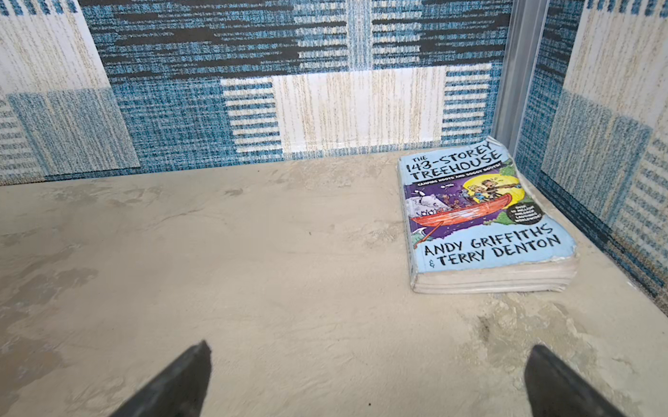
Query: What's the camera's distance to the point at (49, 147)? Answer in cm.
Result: 49.6
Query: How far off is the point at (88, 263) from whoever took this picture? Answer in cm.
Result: 33.8
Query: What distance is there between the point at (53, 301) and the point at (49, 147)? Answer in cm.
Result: 29.6
